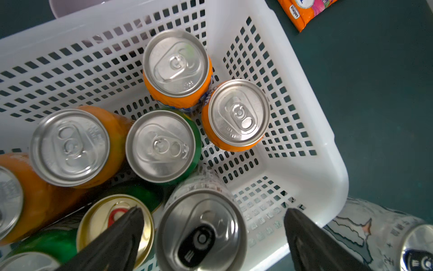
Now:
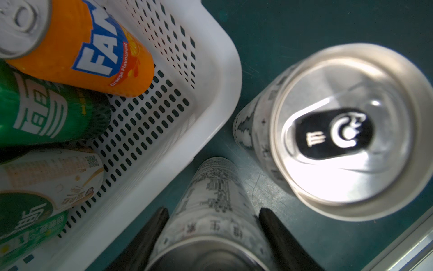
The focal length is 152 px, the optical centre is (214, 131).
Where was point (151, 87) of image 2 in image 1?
hidden
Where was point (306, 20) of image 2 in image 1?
[347, 132]
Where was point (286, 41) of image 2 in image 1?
hidden
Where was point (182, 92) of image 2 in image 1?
[256, 153]
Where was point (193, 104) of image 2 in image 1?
[262, 165]
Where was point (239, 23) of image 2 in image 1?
hidden
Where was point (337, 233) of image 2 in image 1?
out of view
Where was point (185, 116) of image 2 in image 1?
[253, 172]
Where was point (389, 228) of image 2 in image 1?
out of view
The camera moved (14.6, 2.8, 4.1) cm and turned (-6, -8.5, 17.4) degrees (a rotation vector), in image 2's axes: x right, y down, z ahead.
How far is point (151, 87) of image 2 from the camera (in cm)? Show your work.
Same point in image 1: hidden, so can't triangulate
Depth ≈ 19.9 cm
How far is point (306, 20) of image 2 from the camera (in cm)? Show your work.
Same point in image 1: (347, 132)
Lens distortion: small, but non-square pixels can throw off triangulation
Depth ≈ 18.9 cm
